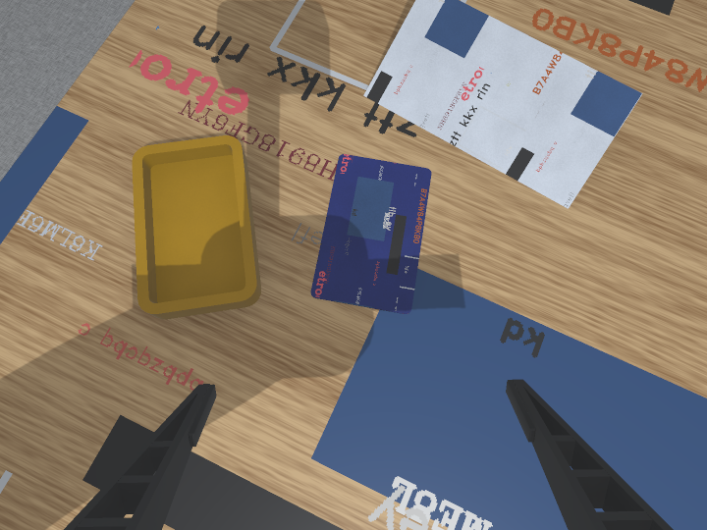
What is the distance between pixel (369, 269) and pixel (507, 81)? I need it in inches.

5

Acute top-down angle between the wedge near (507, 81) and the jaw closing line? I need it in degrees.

33

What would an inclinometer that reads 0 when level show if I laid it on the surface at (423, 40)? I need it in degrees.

24

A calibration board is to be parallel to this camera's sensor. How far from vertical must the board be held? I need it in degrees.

74

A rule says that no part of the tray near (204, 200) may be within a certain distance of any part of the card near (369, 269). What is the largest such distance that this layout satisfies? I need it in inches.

1

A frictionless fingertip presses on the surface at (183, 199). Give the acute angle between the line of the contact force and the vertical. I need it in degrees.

0

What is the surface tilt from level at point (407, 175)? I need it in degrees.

0

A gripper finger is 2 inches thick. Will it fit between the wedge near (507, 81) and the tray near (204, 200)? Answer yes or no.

Yes

